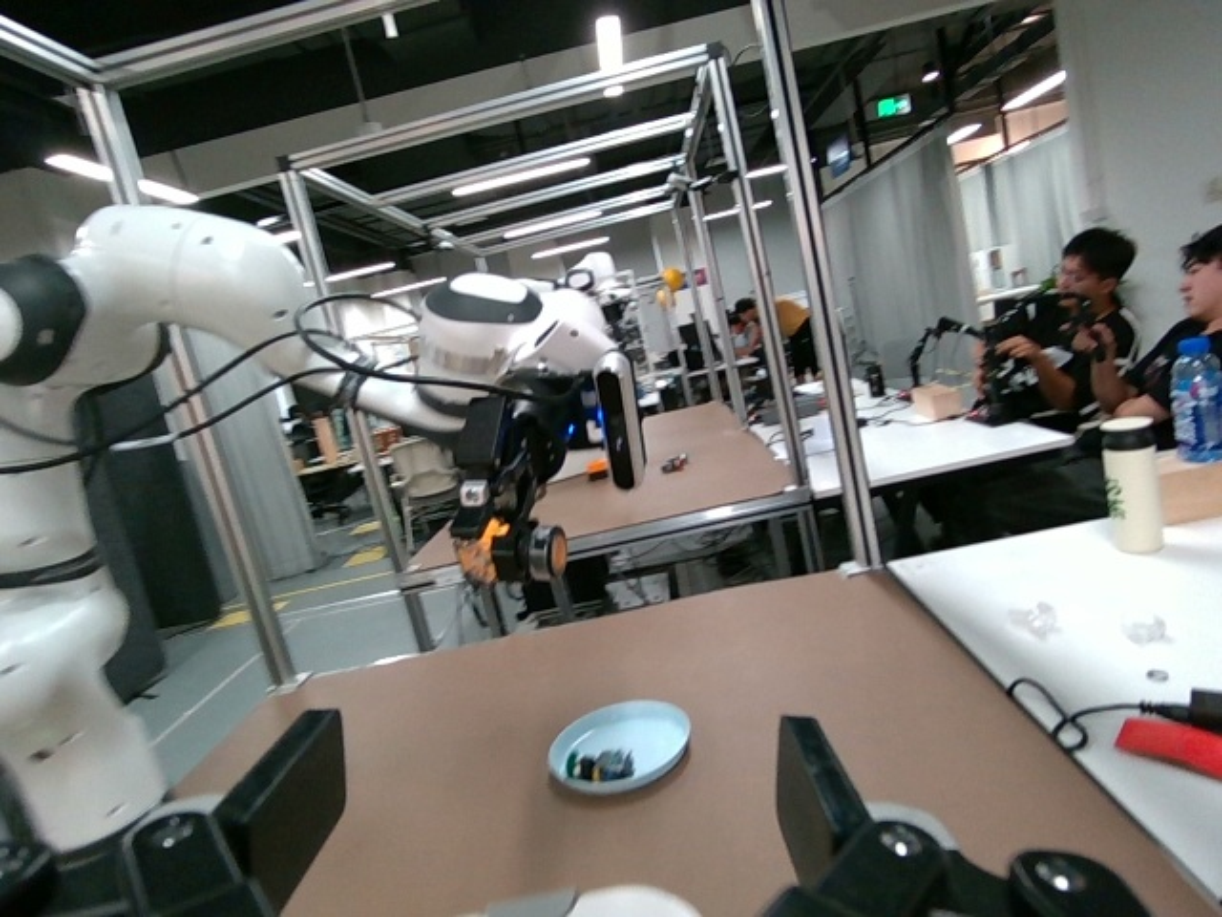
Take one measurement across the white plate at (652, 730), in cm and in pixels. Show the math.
Real span ≈ 18.5 cm
Edges: (550, 771), (689, 725)
Span in the image = √((689 - 550)² + (771 - 725)²) = 146 px
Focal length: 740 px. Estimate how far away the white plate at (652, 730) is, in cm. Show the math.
Depth = focal length · real span / span in the image = 740 · 18.5 / 146 = 93.8 cm
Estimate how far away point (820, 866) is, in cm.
11.7
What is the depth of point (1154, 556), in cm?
115.5
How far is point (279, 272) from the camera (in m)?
0.67
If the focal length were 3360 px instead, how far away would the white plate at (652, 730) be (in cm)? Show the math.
Depth = focal length · real span / span in the image = 3360 · 18.5 / 146 = 425.8 cm
